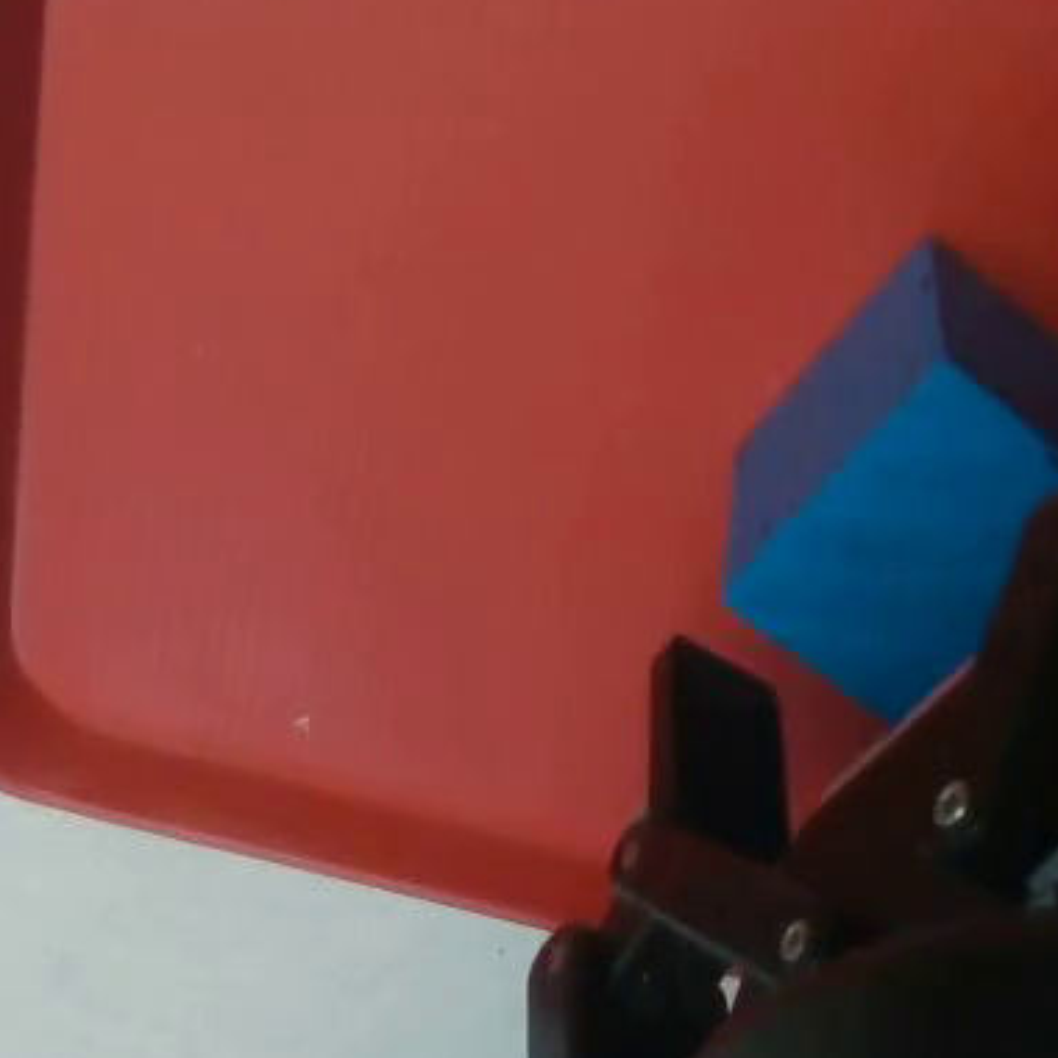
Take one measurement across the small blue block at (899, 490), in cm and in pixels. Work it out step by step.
Actual size ≈ 6.3 cm
Endpoints: (788, 647), (1026, 314)
Size in pixels = √((1026 − 788)² + (647 − 314)²) = 409 px
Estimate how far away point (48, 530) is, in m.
0.30
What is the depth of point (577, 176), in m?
0.26
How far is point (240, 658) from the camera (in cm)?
31.7
